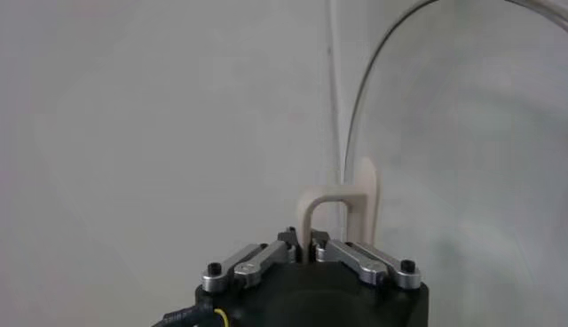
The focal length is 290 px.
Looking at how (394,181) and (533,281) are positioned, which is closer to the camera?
(533,281)

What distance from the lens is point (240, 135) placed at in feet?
1.673

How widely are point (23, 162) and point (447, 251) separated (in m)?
0.620

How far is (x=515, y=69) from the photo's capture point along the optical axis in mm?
165

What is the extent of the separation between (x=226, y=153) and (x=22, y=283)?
0.422 metres

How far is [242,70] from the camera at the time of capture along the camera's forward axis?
494mm

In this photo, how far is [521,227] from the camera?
0.173m

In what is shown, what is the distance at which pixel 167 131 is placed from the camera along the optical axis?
494 mm

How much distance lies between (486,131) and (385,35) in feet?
0.527

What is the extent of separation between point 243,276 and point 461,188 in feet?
0.565

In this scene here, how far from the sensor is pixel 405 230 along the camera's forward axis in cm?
31.6

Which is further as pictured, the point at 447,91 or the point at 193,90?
the point at 193,90

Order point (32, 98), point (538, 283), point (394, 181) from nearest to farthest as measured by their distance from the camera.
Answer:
point (538, 283) < point (394, 181) < point (32, 98)

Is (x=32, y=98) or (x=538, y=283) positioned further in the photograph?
(x=32, y=98)

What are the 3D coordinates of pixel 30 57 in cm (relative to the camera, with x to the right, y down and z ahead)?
(-40.2, -17.0, 45.3)

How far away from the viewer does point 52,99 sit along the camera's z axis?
0.465 m

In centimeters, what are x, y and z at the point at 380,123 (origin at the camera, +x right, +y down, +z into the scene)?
(11.2, -5.1, 34.8)

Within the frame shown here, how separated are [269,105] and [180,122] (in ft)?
0.505

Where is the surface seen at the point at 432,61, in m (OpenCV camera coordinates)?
(0.119, -0.085, 0.237)

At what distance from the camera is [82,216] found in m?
0.499

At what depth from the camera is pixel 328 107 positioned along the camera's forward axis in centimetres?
52.2

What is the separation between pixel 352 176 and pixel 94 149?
16.94 inches

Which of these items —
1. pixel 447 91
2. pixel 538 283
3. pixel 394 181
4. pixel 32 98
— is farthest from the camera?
pixel 32 98
